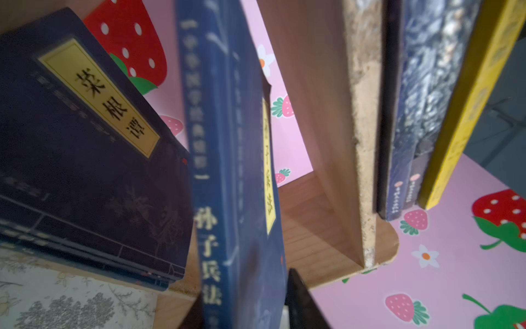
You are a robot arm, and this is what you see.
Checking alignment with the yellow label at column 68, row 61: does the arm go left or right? left
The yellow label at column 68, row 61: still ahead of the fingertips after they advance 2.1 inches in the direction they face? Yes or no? Yes
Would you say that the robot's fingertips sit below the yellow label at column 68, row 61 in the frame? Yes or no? Yes
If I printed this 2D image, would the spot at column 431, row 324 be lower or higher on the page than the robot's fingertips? Lower
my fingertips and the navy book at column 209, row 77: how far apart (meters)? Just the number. 0.089
